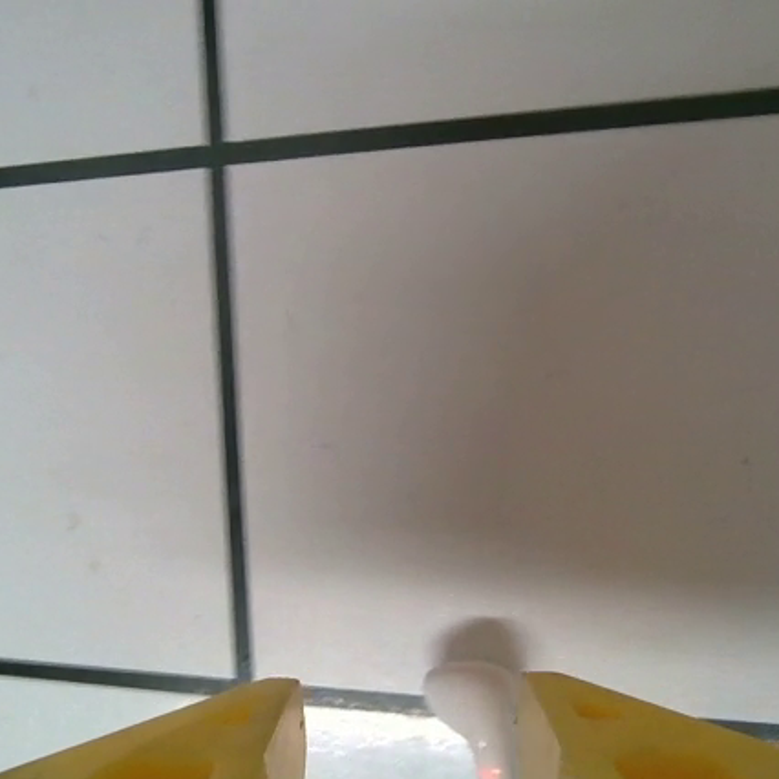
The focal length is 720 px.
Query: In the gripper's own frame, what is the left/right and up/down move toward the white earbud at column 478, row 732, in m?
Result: right: 0.012, down: 0.028
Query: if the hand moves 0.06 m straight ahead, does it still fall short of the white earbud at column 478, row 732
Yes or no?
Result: no
